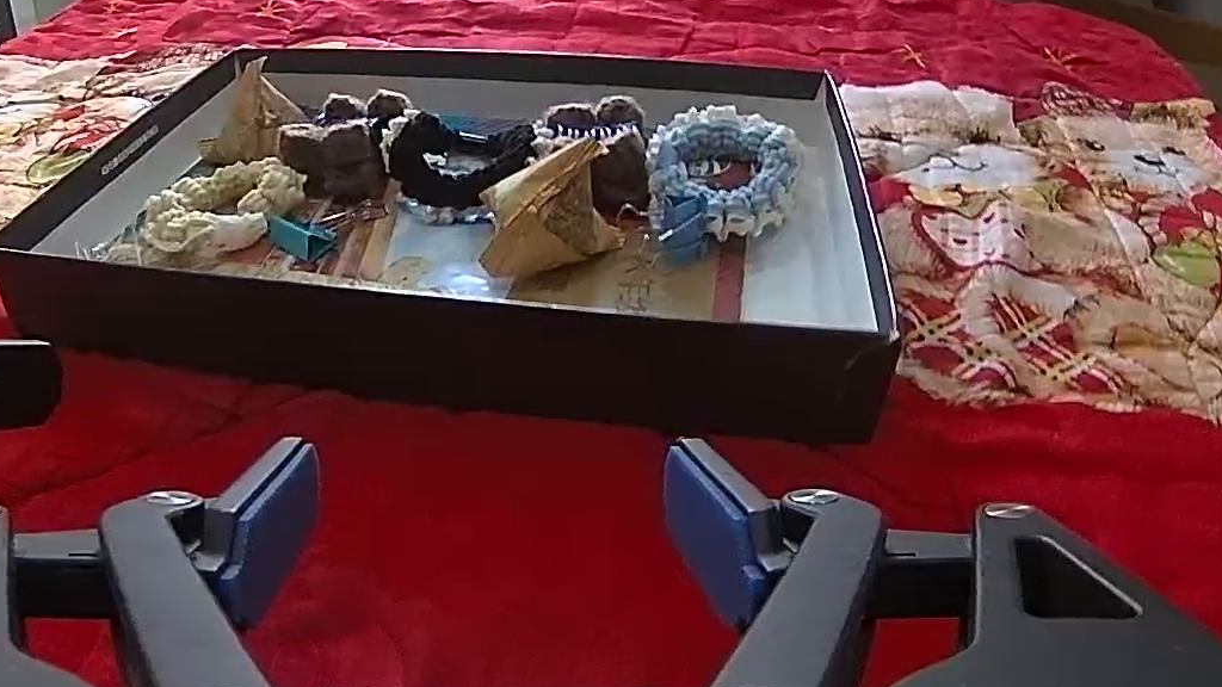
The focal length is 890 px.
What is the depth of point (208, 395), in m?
0.28
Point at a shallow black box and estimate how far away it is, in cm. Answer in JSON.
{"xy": [808, 357], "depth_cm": 23.6}
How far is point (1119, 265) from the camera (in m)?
0.32
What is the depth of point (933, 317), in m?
0.30
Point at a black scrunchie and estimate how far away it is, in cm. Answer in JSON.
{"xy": [424, 136], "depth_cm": 37.4}
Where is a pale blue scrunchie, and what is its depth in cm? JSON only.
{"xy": [702, 136], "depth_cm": 35.7}
